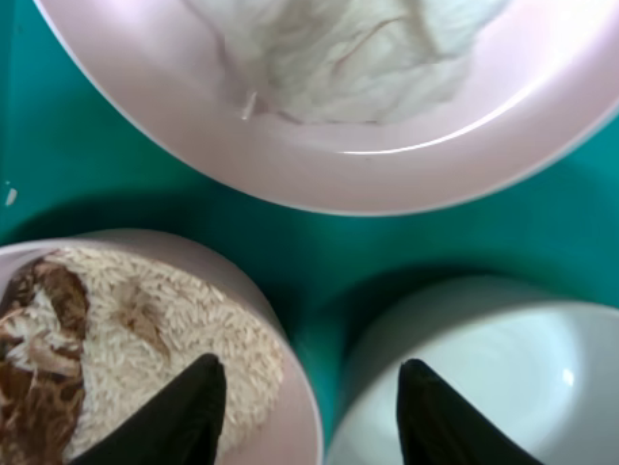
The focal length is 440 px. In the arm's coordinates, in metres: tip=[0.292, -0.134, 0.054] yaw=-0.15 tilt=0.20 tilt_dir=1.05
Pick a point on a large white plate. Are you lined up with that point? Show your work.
Large white plate: at (587, 31)
Where the gripper would land: (297, 272)
Offset right in the image ≈ 0.082 m
Offset up in the image ≈ 0.079 m
Image right, in the arm's axes = (cos(yaw), sin(yaw)) = (cos(-0.15), sin(-0.15)) = (0.989, -0.149)
Image up, in the arm's axes = (-sin(yaw), cos(yaw)) = (0.149, 0.989)
Move = offset right × image right + offset up × image up = 0.082 × (0.989, -0.149) + 0.079 × (0.149, 0.989) = (0.093, 0.066) m
Goal = tip + move = (0.292, -0.134) + (0.093, 0.066) = (0.385, -0.068) m
Length of the move = √(0.093² + 0.066²) = 0.114 m
Lined up (within 0.02 m)? 0.114 ≥ 0.02, so no
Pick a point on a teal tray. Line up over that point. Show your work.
Teal tray: at (20, 130)
Where the gripper would land: (297, 272)
Offset right in the image ≈ -0.086 m
Offset up in the image ≈ 0.049 m
Image right, in the arm's axes = (cos(yaw), sin(yaw)) = (cos(-0.15), sin(-0.15)) = (0.989, -0.149)
Image up, in the arm's axes = (-sin(yaw), cos(yaw)) = (0.149, 0.989)
Move = offset right × image right + offset up × image up = -0.086 × (0.989, -0.149) + 0.049 × (0.149, 0.989) = (-0.078, 0.061) m
Goal = tip + move = (0.292, -0.134) + (-0.078, 0.061) = (0.214, -0.073) m
Length of the move = √((-0.078)² + 0.061²) = 0.099 m
Already lined up (within 0.02 m)? 0.099 ≥ 0.02, so no
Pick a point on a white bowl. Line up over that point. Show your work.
White bowl: at (592, 388)
Where the gripper would land: (297, 272)
Offset right in the image ≈ 0.111 m
Offset up in the image ≈ -0.045 m
Image right, in the arm's axes = (cos(yaw), sin(yaw)) = (cos(-0.15), sin(-0.15)) = (0.989, -0.149)
Image up, in the arm's axes = (-sin(yaw), cos(yaw)) = (0.149, 0.989)
Move = offset right × image right + offset up × image up = 0.111 × (0.989, -0.149) + (-0.045) × (0.149, 0.989) = (0.103, -0.061) m
Goal = tip + move = (0.292, -0.134) + (0.103, -0.061) = (0.395, -0.195) m
Length of the move = √(0.103² + (-0.061)²) = 0.120 m
Already lined up (within 0.02 m)? 0.120 ≥ 0.02, so no
